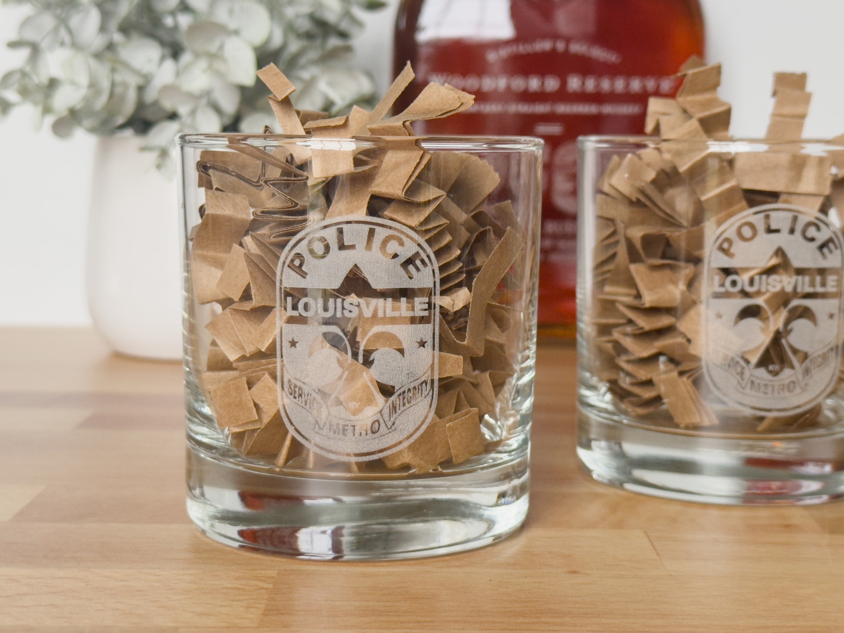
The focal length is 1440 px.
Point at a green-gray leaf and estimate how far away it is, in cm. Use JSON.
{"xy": [239, 62], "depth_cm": 49.6}
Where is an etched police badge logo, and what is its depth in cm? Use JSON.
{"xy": [358, 337], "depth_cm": 31.8}
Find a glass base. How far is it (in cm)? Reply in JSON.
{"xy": [354, 510], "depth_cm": 32.2}
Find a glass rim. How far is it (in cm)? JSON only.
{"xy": [370, 140], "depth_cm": 31.4}
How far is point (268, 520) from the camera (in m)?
0.33
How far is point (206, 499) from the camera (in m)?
0.34
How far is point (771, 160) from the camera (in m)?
0.36
